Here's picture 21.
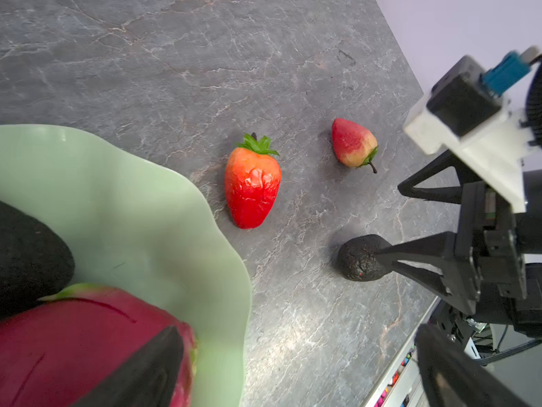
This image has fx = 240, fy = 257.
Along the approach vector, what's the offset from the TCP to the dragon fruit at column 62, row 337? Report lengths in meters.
0.011
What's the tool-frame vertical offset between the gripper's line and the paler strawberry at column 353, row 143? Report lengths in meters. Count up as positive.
0.017
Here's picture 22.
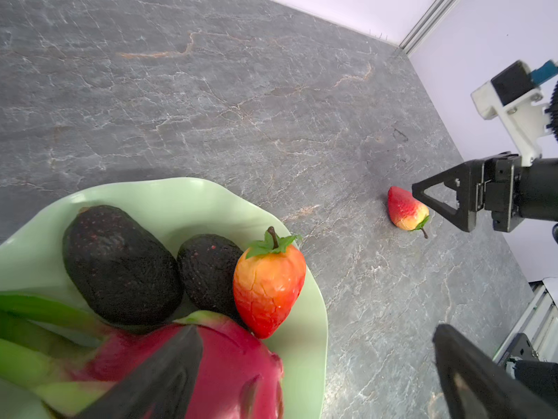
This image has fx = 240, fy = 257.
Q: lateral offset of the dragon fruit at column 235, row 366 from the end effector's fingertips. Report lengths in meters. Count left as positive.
0.045
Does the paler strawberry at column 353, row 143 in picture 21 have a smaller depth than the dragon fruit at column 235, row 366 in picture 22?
No
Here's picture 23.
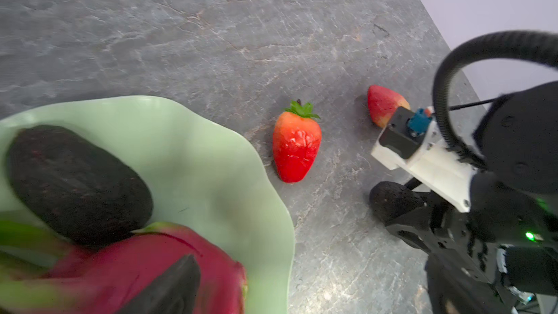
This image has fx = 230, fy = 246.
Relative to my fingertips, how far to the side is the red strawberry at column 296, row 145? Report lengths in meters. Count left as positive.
0.008
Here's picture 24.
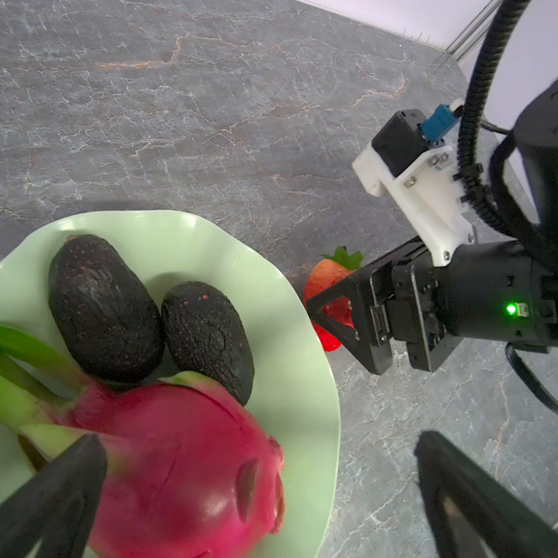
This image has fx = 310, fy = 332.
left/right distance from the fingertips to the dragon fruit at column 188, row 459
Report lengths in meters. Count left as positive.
0.027
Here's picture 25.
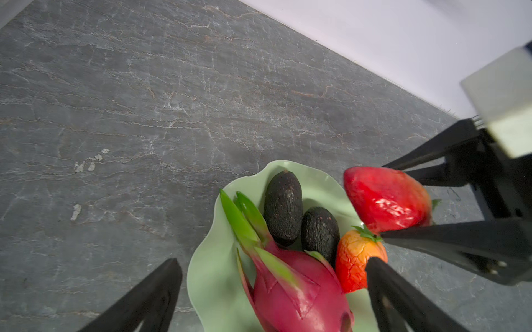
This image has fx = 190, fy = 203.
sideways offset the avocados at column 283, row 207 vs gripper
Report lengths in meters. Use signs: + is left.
-0.019
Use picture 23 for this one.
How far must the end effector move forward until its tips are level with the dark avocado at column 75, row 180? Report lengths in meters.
0.057
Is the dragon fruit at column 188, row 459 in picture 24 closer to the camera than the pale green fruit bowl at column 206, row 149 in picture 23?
Yes
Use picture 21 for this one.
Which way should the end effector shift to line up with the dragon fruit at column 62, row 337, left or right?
left
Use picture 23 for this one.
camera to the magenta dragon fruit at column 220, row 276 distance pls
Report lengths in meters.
0.150
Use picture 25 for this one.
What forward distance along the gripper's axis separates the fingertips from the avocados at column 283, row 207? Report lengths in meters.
0.108
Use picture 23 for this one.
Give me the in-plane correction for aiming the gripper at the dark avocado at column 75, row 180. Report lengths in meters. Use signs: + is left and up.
(0.143, 0.001)
